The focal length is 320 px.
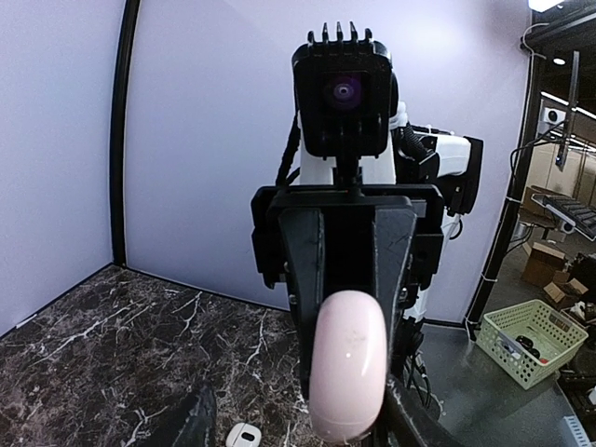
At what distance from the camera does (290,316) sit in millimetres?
733

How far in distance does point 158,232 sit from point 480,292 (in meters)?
0.878

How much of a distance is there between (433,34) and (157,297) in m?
0.874

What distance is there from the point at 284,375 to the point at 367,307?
52.0cm

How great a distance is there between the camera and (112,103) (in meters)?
0.740

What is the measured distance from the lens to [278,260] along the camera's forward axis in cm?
17.5

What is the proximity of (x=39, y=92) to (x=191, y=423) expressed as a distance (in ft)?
2.430

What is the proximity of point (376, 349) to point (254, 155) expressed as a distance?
2.249 ft

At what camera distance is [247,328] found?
664 millimetres

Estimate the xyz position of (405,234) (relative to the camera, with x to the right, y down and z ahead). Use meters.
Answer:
(0.048, 0.004, 0.128)

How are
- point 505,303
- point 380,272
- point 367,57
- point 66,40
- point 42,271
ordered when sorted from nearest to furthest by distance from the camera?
point 367,57 < point 380,272 < point 66,40 < point 42,271 < point 505,303

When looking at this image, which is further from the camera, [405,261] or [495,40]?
[495,40]

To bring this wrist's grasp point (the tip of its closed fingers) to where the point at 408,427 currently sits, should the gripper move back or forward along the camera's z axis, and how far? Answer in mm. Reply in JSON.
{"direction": "back", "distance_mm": 31}

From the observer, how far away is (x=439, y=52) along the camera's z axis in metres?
0.570

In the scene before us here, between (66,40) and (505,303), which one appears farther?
(505,303)

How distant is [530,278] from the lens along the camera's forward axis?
2721mm

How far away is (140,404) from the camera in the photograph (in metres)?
0.419

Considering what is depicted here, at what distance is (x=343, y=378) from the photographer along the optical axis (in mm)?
77

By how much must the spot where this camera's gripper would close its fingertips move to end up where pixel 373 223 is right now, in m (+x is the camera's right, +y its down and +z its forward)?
(0.034, -0.055, 0.043)

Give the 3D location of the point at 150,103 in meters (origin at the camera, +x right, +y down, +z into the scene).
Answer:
(-0.368, -0.318, 0.746)

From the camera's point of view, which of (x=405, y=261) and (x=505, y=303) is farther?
(x=505, y=303)

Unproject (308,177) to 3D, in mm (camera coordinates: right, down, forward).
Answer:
(10, -25, 170)

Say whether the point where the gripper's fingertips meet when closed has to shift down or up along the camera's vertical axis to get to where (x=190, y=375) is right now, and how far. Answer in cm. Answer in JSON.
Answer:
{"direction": "down", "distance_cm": 21.3}

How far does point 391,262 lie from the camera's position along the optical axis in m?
0.120

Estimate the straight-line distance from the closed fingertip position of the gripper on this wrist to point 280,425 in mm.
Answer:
431

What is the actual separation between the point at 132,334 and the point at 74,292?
0.233 metres

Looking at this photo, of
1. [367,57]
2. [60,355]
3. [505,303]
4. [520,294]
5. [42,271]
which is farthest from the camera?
[520,294]
